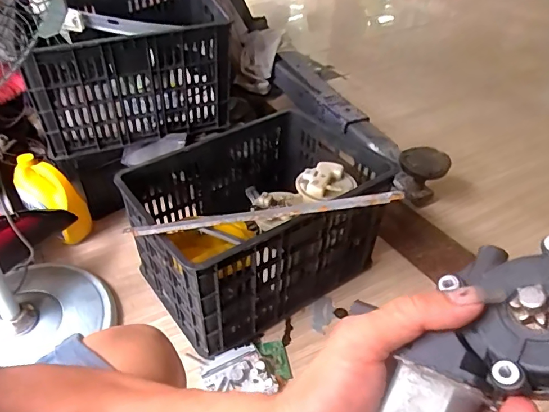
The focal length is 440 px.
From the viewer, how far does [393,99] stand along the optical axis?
6.205 feet

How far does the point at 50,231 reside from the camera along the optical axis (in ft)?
3.035

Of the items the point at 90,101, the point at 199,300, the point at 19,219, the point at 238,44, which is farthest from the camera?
the point at 238,44

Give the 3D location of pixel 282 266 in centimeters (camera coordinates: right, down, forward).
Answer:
(1.2, 11.8, 85.6)

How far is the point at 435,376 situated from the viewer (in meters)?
0.211

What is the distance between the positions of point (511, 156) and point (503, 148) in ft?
0.161

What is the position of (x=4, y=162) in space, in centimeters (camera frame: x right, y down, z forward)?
(-76.8, -12.5, 116.5)

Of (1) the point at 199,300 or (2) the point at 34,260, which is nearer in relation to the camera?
(1) the point at 199,300

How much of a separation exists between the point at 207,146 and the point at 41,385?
80.5cm

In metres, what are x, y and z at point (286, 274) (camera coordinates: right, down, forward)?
(0.020, 0.137, 0.877)

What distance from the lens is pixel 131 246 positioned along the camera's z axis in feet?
3.700

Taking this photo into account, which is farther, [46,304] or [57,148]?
[57,148]

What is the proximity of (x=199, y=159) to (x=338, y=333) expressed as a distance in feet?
2.854

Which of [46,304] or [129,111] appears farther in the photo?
[129,111]

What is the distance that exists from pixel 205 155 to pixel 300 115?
270mm

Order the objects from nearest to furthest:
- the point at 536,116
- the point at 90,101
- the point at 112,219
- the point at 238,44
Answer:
the point at 90,101
the point at 112,219
the point at 536,116
the point at 238,44

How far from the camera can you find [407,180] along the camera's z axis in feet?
4.289

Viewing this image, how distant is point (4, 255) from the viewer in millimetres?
856

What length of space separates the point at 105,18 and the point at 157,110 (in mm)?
248

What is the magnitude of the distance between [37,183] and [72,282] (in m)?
0.285

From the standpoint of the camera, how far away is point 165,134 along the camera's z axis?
1.144m

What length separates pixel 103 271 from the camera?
3.472 ft

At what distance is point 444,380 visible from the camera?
0.685 ft
